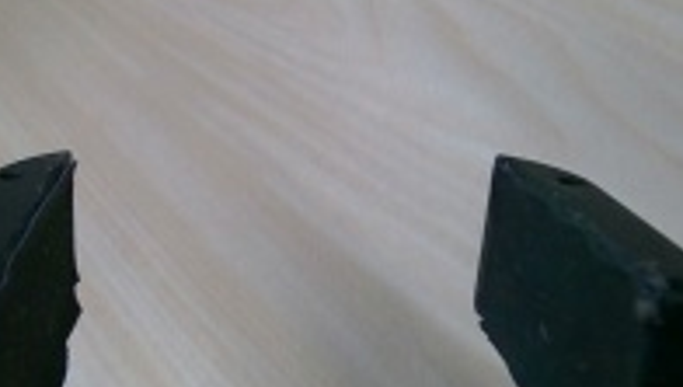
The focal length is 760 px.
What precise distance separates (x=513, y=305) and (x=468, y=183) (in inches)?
3.47

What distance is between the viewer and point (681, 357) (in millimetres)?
76

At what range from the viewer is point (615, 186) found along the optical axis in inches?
6.94

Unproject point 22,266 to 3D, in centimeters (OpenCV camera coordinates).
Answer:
(-3.3, 0.8, 7.4)

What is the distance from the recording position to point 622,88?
18.9 centimetres

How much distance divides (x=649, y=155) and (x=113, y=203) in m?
0.134

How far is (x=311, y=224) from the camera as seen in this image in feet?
0.619

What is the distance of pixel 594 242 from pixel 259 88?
0.479 ft

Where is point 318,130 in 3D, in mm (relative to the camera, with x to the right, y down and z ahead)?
(-7, -17, 204)

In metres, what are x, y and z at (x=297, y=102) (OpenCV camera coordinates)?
(-0.013, -0.025, 0.210)

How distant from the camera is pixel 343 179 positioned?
194mm

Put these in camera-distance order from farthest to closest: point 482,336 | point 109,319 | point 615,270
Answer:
point 109,319, point 482,336, point 615,270

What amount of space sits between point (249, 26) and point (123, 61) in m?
0.043

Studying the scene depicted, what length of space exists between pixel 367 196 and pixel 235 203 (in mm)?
35

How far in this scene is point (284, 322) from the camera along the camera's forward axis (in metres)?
0.177

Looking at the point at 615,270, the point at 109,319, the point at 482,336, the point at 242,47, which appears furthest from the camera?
the point at 242,47

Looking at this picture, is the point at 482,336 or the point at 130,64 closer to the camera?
the point at 482,336

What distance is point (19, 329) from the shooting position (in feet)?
0.239

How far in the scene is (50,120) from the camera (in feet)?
0.758

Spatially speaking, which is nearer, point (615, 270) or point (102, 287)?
point (615, 270)

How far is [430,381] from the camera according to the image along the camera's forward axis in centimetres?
16.3

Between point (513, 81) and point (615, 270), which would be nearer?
point (615, 270)
